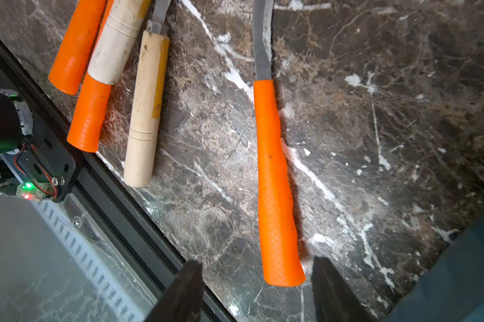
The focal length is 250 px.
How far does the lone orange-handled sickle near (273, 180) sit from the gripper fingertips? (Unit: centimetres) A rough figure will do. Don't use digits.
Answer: nine centimetres
